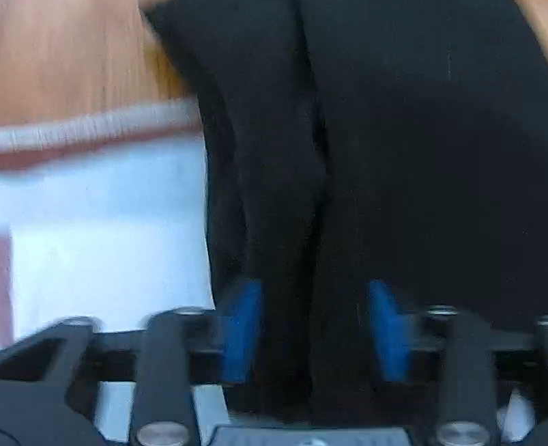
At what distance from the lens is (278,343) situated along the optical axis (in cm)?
17.4

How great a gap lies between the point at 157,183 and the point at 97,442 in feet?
0.576

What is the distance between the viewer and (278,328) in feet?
0.573

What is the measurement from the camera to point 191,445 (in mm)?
64

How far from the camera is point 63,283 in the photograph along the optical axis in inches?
8.03

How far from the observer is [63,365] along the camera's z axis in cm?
8.2

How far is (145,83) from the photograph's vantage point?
0.812 feet

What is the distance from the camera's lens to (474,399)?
0.233 ft

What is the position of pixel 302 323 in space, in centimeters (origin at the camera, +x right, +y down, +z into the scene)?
(1.0, 3.5, 17.6)

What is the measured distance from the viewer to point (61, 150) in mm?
227

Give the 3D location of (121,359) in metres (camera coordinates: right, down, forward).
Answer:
(-0.031, 0.027, 0.096)

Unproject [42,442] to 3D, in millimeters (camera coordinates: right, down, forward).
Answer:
(-32, 30, 59)

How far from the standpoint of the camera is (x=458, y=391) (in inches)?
2.91
